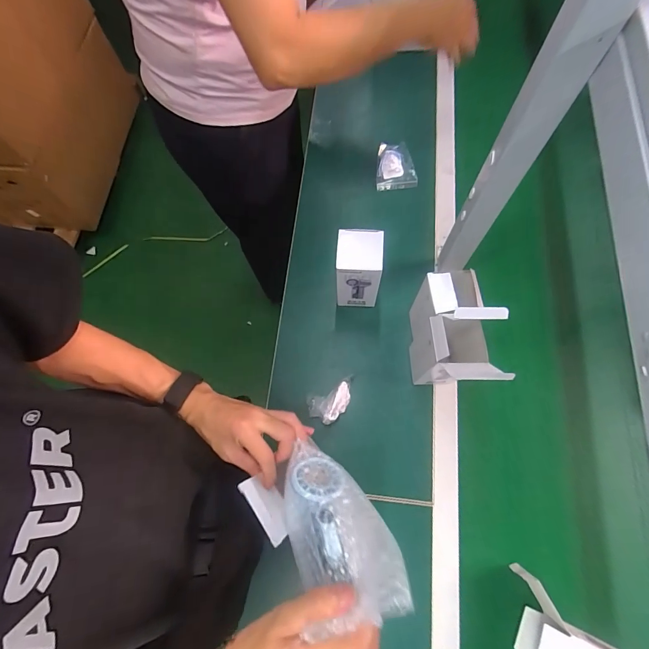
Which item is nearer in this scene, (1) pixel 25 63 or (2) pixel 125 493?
(2) pixel 125 493

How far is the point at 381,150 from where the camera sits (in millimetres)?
836

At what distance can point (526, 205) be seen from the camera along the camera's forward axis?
2.156 ft

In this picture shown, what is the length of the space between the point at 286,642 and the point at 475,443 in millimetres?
605

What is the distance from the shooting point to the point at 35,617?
0.213m

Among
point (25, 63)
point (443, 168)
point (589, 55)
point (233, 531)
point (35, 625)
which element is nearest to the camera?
point (35, 625)

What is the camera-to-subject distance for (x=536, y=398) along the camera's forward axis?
2.410 ft

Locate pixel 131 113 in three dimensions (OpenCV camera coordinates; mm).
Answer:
(-761, -830, 1433)

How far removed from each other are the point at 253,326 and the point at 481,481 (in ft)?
3.273

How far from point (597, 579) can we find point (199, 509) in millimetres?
622

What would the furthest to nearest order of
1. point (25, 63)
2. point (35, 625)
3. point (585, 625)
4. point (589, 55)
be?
point (25, 63) > point (585, 625) > point (589, 55) > point (35, 625)

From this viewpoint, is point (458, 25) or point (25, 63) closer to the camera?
point (458, 25)

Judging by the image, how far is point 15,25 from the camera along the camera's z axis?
1090mm

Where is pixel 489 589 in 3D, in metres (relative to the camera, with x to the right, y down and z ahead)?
(0.282, 0.453, 0.622)

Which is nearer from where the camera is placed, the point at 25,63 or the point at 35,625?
the point at 35,625

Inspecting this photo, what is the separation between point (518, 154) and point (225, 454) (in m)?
0.505

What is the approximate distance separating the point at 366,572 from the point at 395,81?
2.980 ft

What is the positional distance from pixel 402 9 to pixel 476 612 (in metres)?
0.949

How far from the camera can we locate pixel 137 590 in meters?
0.282

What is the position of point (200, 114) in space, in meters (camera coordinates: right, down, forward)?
(-0.220, -0.374, 0.647)

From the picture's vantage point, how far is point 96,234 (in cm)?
158.2

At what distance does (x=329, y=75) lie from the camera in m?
0.530

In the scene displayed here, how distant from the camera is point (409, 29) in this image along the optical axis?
51.2 centimetres
